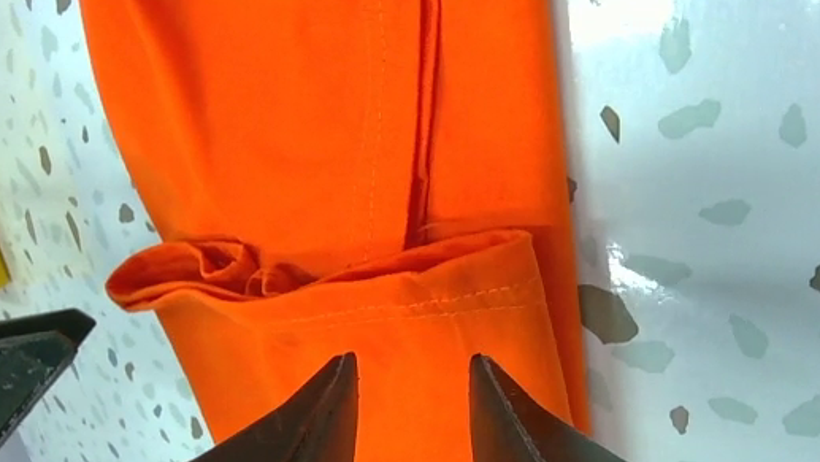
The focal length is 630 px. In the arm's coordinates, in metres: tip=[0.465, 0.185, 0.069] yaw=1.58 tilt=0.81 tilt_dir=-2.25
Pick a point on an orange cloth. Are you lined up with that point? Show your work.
Orange cloth: at (325, 73)
Where the gripper would land if lowered vertically: (492, 320)
Gap right in the image ≈ -0.068 m
Gap up in the image ≈ 0.063 m
Image right, in the arm's axes = (cos(yaw), sin(yaw)) = (cos(1.58), sin(1.58)) = (-0.009, 1.000)
Image up, in the arm's axes = (-sin(yaw), cos(yaw)) = (-1.000, -0.009)
Move = gap right · image right + gap up · image up = -0.068 · (-0.009, 1.000) + 0.063 · (-1.000, -0.009) = (-0.062, -0.069) m
Target = tip + move = (0.465, 0.185) + (-0.062, -0.069) = (0.403, 0.116) m
Length of the move = √((-0.062)² + (-0.069)²) = 0.093 m
Lined up (within 0.02 m)? 0.093 ≥ 0.02, so no
